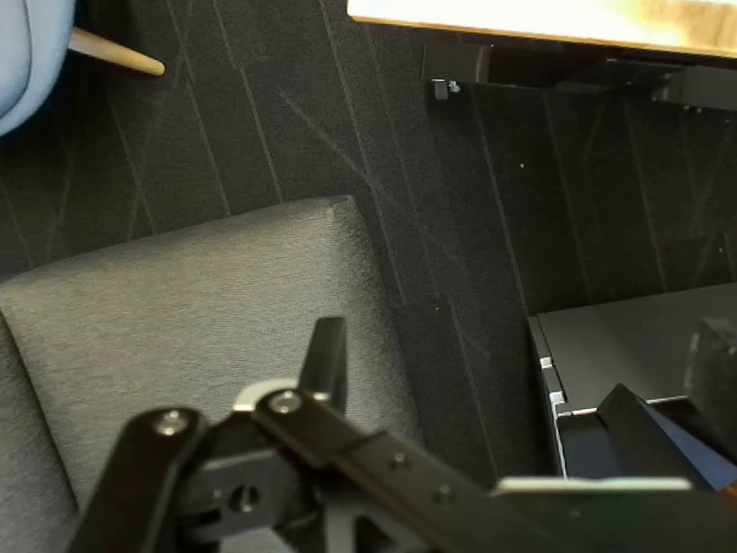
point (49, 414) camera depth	1.26 metres
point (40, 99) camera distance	1.14 metres
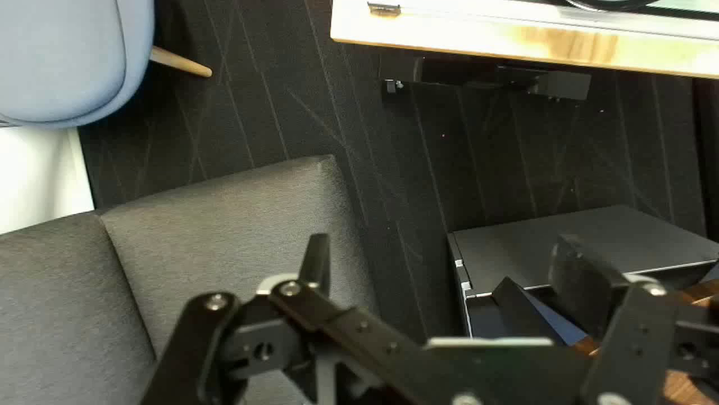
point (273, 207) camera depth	1.11 metres
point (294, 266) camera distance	1.12 metres
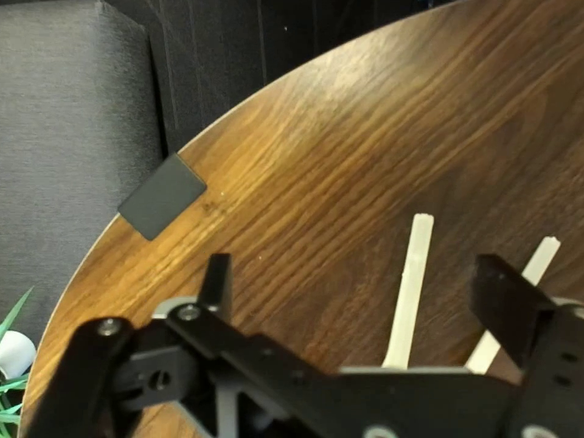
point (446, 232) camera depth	0.25 metres
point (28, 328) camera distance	0.97 metres
